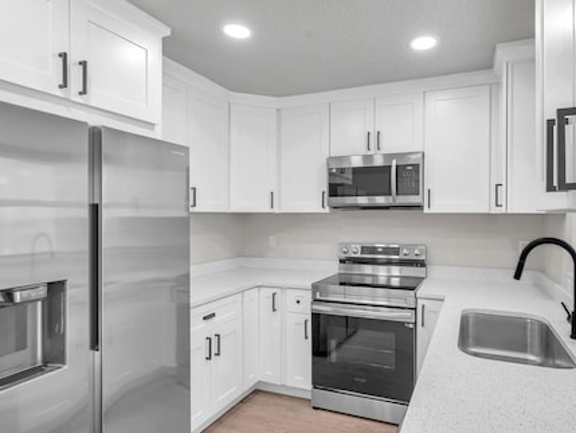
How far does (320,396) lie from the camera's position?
2.72 metres

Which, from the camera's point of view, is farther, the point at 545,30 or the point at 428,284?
the point at 428,284

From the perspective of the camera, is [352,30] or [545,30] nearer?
[545,30]

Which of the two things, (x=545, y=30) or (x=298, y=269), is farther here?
(x=298, y=269)

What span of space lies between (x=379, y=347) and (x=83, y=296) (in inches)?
71.7

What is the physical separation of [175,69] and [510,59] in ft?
6.91

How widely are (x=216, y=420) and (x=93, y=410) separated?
1390 millimetres

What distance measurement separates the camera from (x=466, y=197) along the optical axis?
256cm

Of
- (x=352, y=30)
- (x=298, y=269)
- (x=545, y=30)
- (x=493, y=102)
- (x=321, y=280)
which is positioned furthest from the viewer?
(x=298, y=269)

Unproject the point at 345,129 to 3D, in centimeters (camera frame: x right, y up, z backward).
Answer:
(47, 69, -298)

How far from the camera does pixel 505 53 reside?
6.83 feet

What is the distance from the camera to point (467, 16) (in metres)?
1.79

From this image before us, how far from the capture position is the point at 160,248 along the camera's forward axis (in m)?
1.75

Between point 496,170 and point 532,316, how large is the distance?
1107 mm

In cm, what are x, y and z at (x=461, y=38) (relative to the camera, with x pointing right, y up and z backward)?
(98, 101, -202)

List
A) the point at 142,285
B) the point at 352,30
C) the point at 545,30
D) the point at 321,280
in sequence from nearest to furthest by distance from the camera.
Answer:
the point at 545,30, the point at 142,285, the point at 352,30, the point at 321,280

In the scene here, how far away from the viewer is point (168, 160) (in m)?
1.79

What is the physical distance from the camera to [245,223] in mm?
3792

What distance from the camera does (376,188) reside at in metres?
2.76

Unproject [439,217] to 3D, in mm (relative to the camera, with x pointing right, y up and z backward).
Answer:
(1244, -5, -2948)

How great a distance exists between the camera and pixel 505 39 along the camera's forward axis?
6.60 ft

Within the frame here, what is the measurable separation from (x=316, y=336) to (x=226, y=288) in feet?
2.39

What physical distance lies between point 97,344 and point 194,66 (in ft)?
6.13
